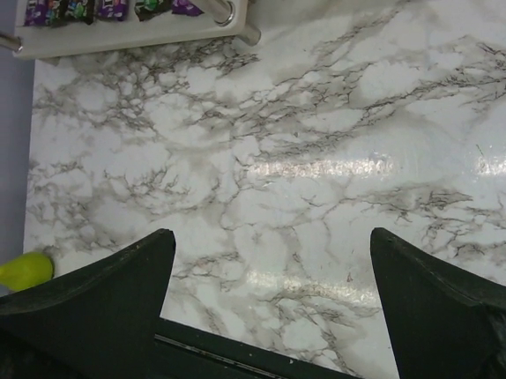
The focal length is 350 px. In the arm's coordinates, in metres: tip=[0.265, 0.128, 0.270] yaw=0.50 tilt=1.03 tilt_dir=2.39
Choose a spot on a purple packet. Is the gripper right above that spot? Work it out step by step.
Purple packet: at (182, 7)
Where the gripper would land: (387, 225)
Error right in the picture ≈ -0.219 m
Error up in the picture ≈ 0.268 m
Picture right, in the arm's axes = (cos(yaw), sin(yaw)) = (cos(0.50), sin(0.50)) = (0.878, 0.479)
Picture up, in the arm's axes = (-sin(yaw), cos(yaw)) = (-0.479, 0.878)
Move = error right * picture right + error up * picture up = -0.219 * (0.878, 0.479) + 0.268 * (-0.479, 0.878) = (-0.321, 0.130) m
Goal = tip + move = (0.265, 0.128) + (-0.321, 0.130) = (-0.056, 0.258) m
Distance to move = sqrt((-0.321)^2 + 0.130^2) = 0.346 m
Lined up (within 0.02 m)? 0.346 >= 0.02, so no
